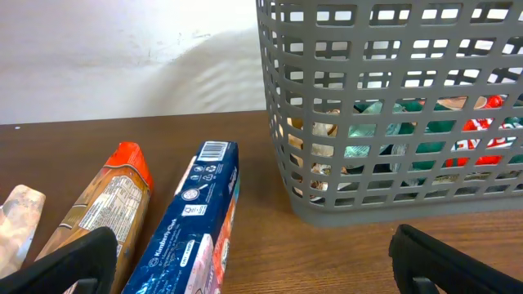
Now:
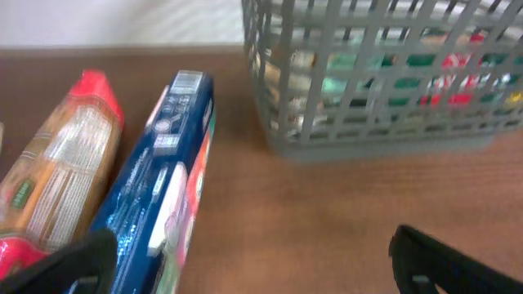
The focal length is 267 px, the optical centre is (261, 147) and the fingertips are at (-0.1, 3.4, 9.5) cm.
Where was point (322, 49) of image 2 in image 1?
[341, 120]
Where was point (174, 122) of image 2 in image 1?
[201, 191]
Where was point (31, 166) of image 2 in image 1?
[68, 235]
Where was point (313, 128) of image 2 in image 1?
[338, 194]
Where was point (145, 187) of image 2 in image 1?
[172, 261]
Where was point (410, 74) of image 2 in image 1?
[432, 139]
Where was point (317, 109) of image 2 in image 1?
[341, 175]
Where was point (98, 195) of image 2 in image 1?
[125, 267]
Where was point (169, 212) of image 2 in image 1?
[195, 286]
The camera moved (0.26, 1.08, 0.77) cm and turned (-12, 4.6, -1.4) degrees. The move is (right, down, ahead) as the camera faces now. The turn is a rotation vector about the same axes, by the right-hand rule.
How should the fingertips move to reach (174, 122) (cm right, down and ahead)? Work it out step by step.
Match in image 1: (201, 191)
Lens distortion: small, but the parallax is too slight for a reliable depth
Depth by eye ≈ 27.1 cm
Right of the camera = (x - centre x) * depth / focal length = (174 - 261) * 27.1 / 267 = -8.8 cm
Down from the camera = (y - centre y) * depth / focal length = (122 - 147) * 27.1 / 267 = -2.5 cm
Offset = (right, down, depth) - fingertips = (-8.8, -2.5, 27.1) - (-0.1, 3.4, 9.5) = (-8.7, -5.9, 17.6) cm
Between the fingers? no
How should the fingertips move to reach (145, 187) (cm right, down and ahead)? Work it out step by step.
Match in image 1: (172, 261)
Lens distortion: small
Without the rotation = (172, 261) rotated by (12, -4.6, 1.4) degrees = (152, 199)
Disparity in y = 199 - 187 = 12 px
Pixels from centre = 199 - 147 = 52 px
Depth = (focal length * move down - pixels from centre * move ahead) / disparity = (267 * 1.08 - 52 * 0.77) / 12 = (288.36 - 40.04) / 12 = 248.32 / 12 = 20.7 cm
Right of the camera = (x - centre x) * depth / focal length = (145 - 261) * 20.7 / 267 = -9.0 cm
Down from the camera = (y - centre y) * depth / focal length = (187 - 147) * 20.7 / 267 = 3.1 cm
Offset = (right, down, depth) - fingertips = (-9.0, 3.1, 20.7) - (-0.1, 3.4, 9.5) = (-8.9, -0.3, 11.2) cm
Between the fingers? no
